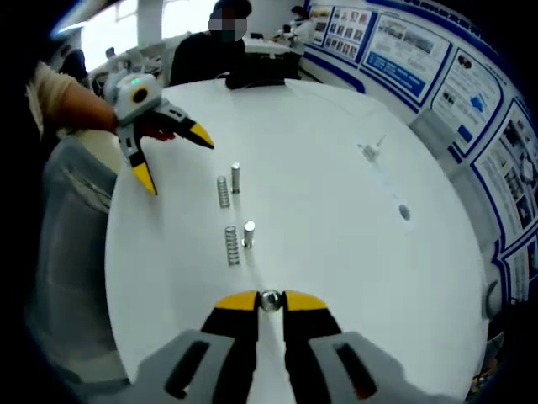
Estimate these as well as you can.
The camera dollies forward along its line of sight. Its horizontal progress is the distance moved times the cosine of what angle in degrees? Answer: 56
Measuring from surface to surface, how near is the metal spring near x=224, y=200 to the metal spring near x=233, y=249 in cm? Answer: 3.5
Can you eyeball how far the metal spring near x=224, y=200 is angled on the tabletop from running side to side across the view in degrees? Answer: 75
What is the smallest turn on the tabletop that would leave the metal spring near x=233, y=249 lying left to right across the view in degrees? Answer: 79
